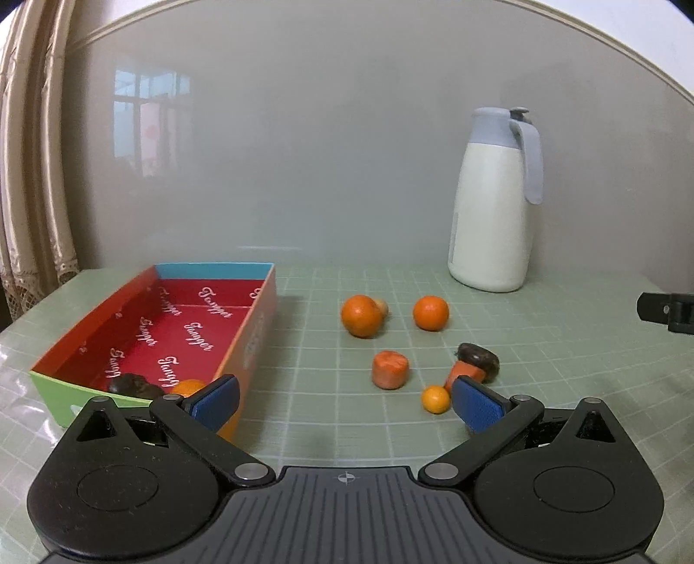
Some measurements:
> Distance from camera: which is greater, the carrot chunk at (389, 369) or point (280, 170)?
point (280, 170)
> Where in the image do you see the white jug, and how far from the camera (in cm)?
(492, 216), 39.3 centimetres
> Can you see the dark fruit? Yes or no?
yes
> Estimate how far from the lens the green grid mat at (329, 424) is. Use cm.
22.3
